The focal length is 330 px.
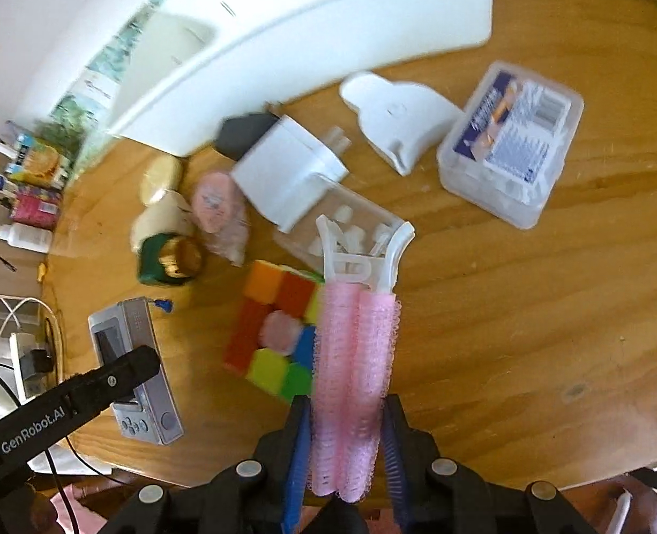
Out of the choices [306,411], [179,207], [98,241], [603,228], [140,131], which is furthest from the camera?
[98,241]

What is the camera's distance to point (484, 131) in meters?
0.15

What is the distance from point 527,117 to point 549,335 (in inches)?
4.59

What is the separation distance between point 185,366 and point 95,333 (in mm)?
86

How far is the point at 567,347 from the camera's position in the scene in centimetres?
13.7

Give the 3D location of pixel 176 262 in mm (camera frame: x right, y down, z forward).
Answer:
(-110, -6, 223)

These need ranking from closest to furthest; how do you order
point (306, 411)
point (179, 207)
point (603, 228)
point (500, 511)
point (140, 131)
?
point (500, 511), point (306, 411), point (603, 228), point (140, 131), point (179, 207)

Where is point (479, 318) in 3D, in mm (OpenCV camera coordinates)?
(80, 26, 161)

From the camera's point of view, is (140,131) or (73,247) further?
(73,247)

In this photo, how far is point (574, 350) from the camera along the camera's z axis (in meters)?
0.14

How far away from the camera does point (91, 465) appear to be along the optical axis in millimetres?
310

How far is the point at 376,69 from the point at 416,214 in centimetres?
12.7

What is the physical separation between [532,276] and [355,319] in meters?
0.11

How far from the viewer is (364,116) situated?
195 mm

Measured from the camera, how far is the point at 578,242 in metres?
0.14

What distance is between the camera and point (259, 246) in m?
0.23

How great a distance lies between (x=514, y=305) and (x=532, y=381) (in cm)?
4.2

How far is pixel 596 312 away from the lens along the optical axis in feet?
0.44

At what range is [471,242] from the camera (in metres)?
0.17

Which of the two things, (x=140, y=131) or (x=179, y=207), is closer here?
(x=140, y=131)

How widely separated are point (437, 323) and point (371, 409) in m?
0.08

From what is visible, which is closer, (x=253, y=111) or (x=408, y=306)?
(x=408, y=306)

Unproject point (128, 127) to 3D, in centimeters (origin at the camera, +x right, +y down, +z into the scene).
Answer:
(-14.7, -10.9, 19.7)
